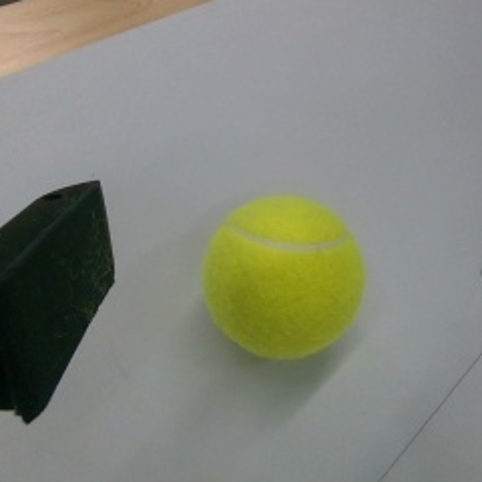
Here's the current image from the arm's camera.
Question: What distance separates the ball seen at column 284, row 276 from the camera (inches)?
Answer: 5.9 inches

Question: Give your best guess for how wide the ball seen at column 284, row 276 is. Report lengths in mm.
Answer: 62 millimetres

